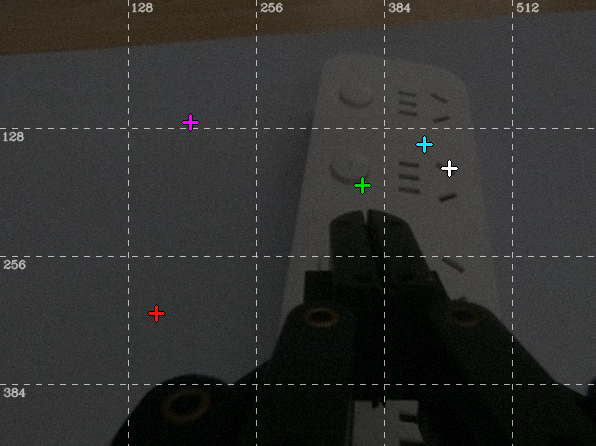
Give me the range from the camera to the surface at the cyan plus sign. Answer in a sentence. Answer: That's 17 centimeters.
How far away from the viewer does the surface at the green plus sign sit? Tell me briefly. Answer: 16 centimeters from the camera.
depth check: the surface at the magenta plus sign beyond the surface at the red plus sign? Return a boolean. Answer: true
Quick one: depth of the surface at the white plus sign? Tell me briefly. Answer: Approximately 16 centimeters.
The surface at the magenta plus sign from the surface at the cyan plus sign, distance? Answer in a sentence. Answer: I get 11 centimeters.
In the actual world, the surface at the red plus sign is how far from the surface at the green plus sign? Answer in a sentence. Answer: It's about 9 centimeters.
